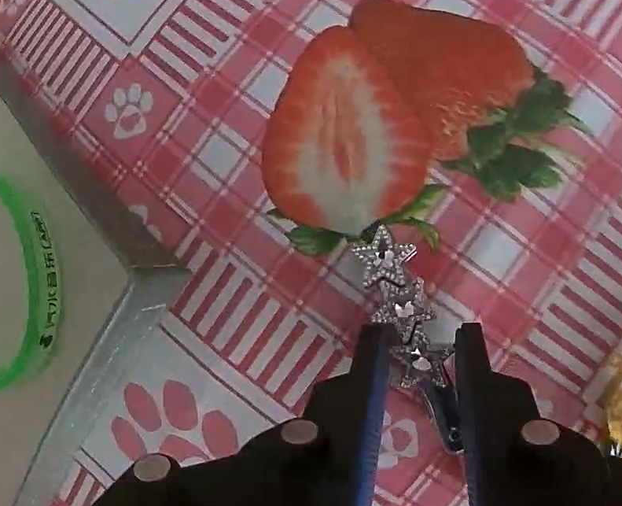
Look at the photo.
- What's the depth to pixel (x=336, y=79)?
(a) 0.284 metres (b) 0.138 metres
- b
- How much distance separates the camera from pixel (x=193, y=243)?
(a) 0.218 metres (b) 0.145 metres (c) 0.326 metres (d) 0.487 metres
- b
- Is pixel (x=481, y=46) less than 0.057 metres out from the lens?
(a) No (b) Yes
- a
- Determine whether pixel (x=355, y=452) or pixel (x=117, y=280) is closer to the camera.
(a) pixel (x=117, y=280) (b) pixel (x=355, y=452)
- b
- Estimate how far from the lens pixel (x=465, y=10) is.
(a) 0.067 metres (b) 0.034 metres (c) 0.131 metres
- c
